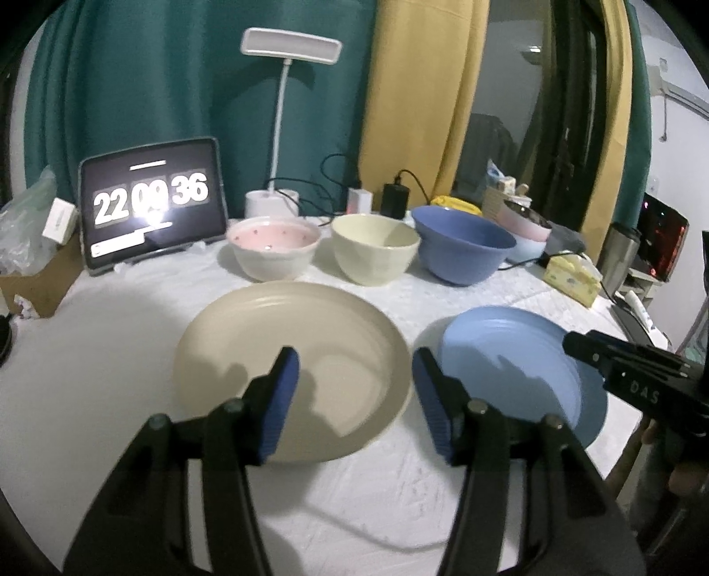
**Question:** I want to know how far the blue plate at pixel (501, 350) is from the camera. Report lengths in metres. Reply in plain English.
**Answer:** About 0.252 m.

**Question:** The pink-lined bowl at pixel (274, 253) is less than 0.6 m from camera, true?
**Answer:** Yep

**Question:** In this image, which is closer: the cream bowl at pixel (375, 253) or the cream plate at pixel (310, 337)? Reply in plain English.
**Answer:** Looks like the cream plate.

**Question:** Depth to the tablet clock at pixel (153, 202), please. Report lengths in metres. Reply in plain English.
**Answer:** About 0.309 m.

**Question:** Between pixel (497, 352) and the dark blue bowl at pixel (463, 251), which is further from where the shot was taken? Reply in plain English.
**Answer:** I think the dark blue bowl at pixel (463, 251).

